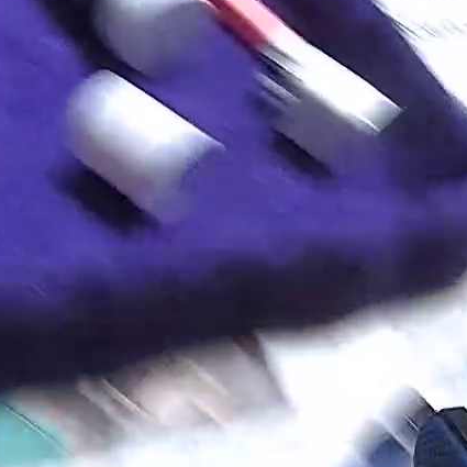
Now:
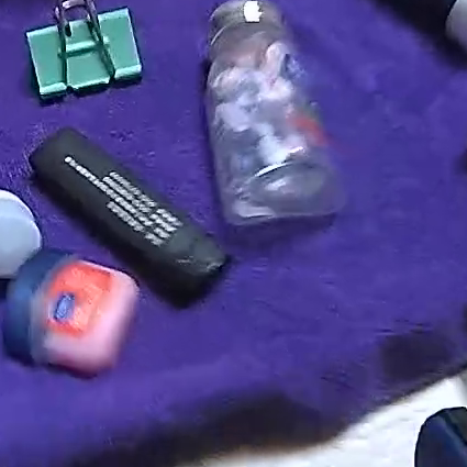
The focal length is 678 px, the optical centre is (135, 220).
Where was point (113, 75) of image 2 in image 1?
out of view
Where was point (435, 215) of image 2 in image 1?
out of view
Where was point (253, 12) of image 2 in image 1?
out of view
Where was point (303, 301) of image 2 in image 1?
out of view
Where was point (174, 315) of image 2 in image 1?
out of view
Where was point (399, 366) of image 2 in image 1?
out of view
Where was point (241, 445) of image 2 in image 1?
out of view
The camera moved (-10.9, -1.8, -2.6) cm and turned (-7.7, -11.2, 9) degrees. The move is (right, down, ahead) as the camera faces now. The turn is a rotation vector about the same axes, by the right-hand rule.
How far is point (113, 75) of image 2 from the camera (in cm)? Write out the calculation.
Match in image 1: out of view, so can't triangulate
Depth ≈ 26.0 cm
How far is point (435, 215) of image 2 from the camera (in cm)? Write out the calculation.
Match in image 1: out of view, so can't triangulate
Depth ≈ 22.0 cm
